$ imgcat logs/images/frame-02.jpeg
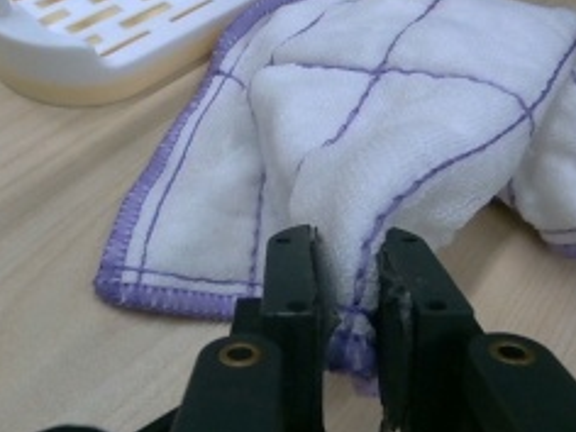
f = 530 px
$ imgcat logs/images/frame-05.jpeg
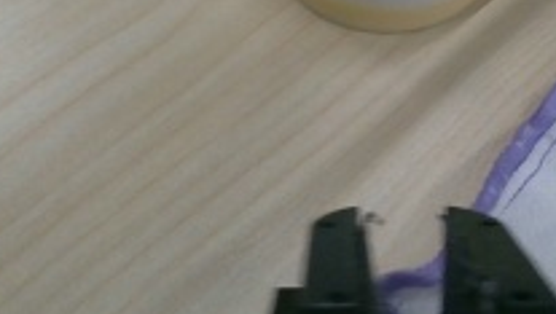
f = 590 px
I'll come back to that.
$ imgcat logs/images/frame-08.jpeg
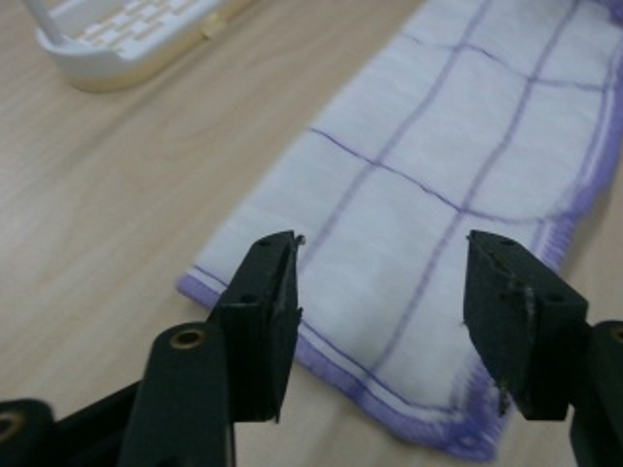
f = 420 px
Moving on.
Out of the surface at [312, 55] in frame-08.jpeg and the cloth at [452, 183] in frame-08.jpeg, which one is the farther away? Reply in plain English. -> That's the surface at [312, 55] in frame-08.jpeg.
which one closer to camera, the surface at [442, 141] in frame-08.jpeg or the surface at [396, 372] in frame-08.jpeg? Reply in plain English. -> the surface at [396, 372] in frame-08.jpeg
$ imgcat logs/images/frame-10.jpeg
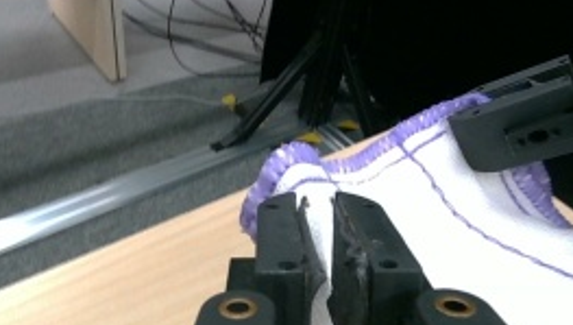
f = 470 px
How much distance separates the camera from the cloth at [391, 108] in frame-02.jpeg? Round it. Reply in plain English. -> Somewhere near 0.12 m.
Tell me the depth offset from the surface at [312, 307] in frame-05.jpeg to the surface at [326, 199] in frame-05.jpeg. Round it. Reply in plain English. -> The surface at [326, 199] in frame-05.jpeg is farther by 0.07 m.
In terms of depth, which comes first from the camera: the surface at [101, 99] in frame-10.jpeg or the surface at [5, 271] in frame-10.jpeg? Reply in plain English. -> Should be the surface at [5, 271] in frame-10.jpeg.
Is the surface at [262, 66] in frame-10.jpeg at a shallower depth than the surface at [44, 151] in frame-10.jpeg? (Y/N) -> N.
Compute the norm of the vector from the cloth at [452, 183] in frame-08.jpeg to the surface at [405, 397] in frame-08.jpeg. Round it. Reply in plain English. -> About 0.10 m apart.
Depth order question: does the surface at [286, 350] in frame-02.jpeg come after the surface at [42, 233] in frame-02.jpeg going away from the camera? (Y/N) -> N.
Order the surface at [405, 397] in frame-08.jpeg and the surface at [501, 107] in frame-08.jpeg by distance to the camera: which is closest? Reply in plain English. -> The surface at [405, 397] in frame-08.jpeg is closer.
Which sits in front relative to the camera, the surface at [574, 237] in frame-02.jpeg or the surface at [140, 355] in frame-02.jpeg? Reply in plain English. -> The surface at [140, 355] in frame-02.jpeg sits closer.
